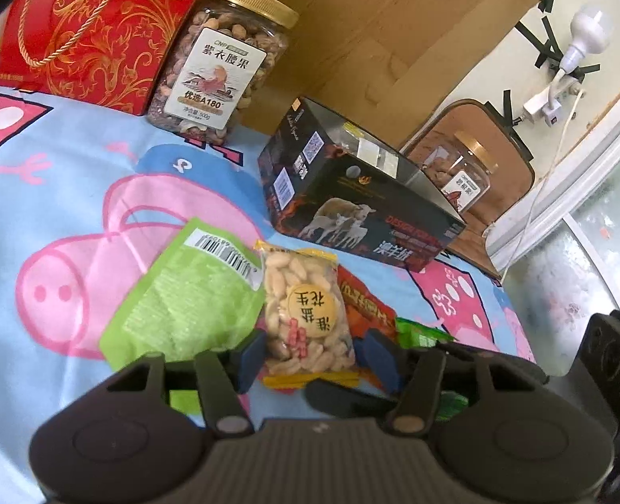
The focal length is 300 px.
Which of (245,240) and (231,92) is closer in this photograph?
(245,240)

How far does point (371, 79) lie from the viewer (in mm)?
376

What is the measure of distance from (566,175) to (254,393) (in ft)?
2.649

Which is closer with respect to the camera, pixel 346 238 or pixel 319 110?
pixel 346 238

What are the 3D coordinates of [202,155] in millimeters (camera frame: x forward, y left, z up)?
(243, 95, 86)

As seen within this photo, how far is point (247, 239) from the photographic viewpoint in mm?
206

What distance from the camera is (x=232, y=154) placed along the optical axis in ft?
0.909

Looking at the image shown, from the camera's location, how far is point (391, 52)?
0.342 meters

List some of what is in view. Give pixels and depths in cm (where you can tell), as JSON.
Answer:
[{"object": "small green packet", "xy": [416, 335], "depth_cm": 20.5}, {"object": "gold-lidded nut jar", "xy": [217, 71], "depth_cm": 21.3}, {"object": "cartoon cloth", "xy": [73, 215], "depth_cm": 13.1}, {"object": "light green packet", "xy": [181, 307], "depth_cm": 13.7}, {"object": "red packet", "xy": [365, 307], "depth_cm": 20.6}, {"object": "red gift box", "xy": [85, 43]}]

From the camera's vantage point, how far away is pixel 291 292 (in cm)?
16.9

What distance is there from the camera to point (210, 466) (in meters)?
0.043

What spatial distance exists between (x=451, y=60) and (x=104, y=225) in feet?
1.592

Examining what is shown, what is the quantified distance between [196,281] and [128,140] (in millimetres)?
146

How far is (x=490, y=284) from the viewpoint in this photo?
51.4 centimetres

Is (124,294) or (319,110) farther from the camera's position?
(319,110)

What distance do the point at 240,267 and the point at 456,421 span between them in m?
0.143

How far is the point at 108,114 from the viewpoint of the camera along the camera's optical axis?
0.202m

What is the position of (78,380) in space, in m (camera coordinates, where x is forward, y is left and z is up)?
(0.088, 0.098, -0.052)
